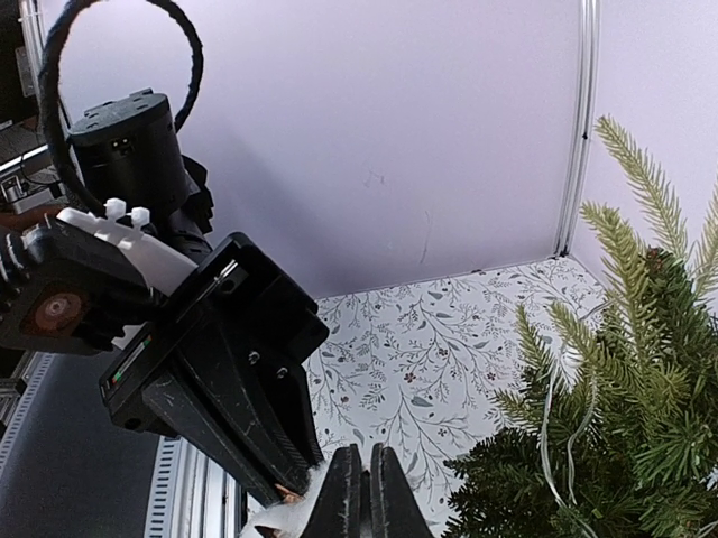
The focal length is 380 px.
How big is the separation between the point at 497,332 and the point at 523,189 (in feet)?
1.078

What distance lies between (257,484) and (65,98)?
2.406 feet

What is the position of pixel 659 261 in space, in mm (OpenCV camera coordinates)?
(120, -2, 121)

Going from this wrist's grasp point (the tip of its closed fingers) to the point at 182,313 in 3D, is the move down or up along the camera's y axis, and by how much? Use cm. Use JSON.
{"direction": "up", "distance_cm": 3.4}

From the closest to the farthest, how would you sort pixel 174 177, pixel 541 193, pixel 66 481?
pixel 174 177, pixel 66 481, pixel 541 193

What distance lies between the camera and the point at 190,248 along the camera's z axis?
187 mm

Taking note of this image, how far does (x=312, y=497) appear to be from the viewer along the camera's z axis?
0.106 meters

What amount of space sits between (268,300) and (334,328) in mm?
514

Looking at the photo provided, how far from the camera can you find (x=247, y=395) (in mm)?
120

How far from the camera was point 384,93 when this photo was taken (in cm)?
61.4

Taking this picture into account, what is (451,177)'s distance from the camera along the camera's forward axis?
722 mm

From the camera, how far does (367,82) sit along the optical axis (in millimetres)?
598

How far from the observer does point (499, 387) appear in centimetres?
52.9

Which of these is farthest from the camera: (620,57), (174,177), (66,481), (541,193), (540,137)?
(541,193)

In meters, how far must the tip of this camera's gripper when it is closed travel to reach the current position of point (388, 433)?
0.430

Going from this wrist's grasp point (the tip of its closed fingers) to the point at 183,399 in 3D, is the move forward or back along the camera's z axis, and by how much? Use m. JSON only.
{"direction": "forward", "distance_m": 0.028}

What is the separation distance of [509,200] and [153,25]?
2.511 feet

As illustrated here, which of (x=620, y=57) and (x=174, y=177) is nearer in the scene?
(x=174, y=177)

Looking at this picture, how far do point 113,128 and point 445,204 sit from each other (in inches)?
26.51

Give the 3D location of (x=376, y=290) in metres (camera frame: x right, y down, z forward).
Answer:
(0.031, 0.047, 0.755)

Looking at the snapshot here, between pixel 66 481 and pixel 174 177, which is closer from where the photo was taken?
pixel 174 177

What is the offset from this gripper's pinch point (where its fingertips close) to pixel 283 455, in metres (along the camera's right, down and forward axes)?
(-0.027, 0.009, 0.019)

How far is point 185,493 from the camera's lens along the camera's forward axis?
1.345 feet

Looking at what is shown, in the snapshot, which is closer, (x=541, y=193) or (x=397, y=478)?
(x=397, y=478)

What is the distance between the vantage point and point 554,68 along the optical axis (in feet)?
2.041

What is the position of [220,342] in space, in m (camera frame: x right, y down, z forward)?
(-0.050, 0.027, 0.128)

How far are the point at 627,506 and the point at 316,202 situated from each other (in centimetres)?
66.1
